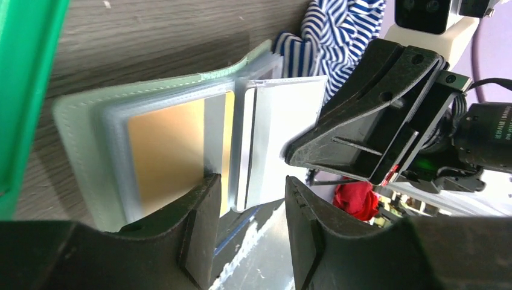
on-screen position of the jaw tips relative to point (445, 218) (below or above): Above.
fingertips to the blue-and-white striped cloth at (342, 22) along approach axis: 22.1 cm.
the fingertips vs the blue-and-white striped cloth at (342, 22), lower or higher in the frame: Lower.
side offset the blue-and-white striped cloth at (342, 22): 10.2 cm to the right.
